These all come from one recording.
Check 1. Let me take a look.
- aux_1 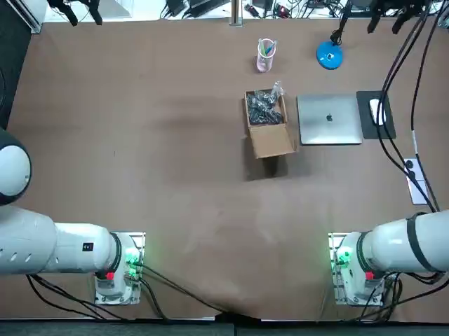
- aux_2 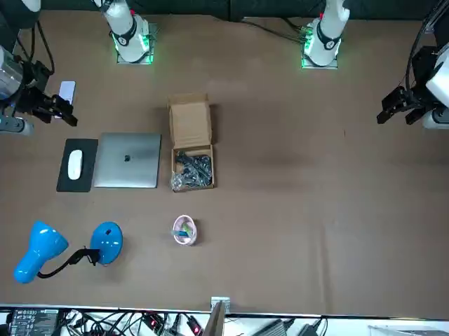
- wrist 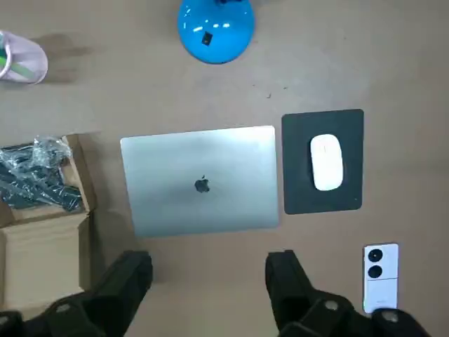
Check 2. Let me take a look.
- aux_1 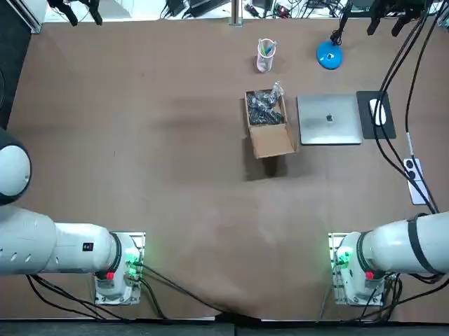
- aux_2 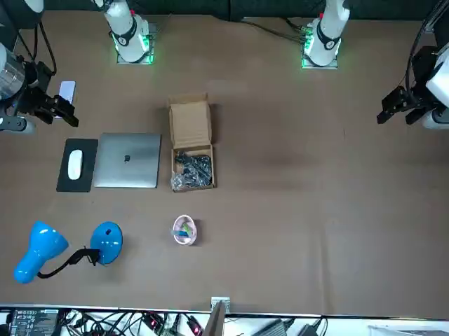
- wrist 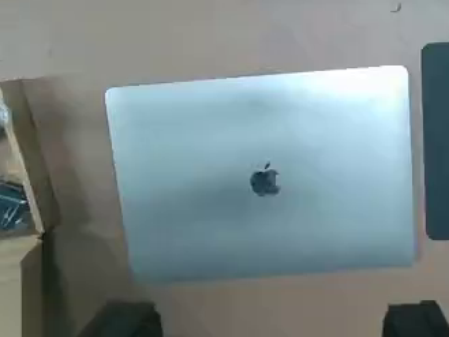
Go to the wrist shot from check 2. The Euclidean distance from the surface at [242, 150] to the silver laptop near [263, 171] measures 3.1 cm.
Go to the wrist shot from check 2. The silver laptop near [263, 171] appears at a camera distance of 55.1 cm.
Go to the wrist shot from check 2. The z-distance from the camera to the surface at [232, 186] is 56.0 cm.
